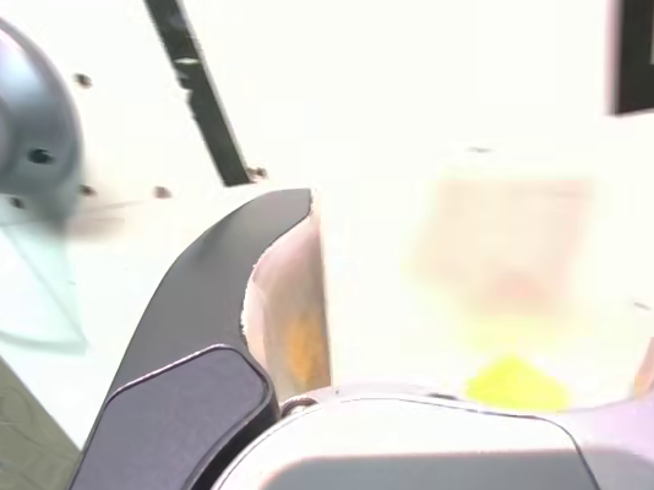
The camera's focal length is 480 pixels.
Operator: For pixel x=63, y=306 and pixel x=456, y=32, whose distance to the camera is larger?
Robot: pixel x=63, y=306
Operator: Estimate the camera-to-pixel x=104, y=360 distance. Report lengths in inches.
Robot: 15.2 in
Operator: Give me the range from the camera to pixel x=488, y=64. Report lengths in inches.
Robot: 7.9 in
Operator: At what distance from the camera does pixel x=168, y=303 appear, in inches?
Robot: 3.3 in
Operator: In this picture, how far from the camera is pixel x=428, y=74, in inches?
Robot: 8.2 in
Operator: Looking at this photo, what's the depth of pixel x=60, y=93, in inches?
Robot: 9.7 in
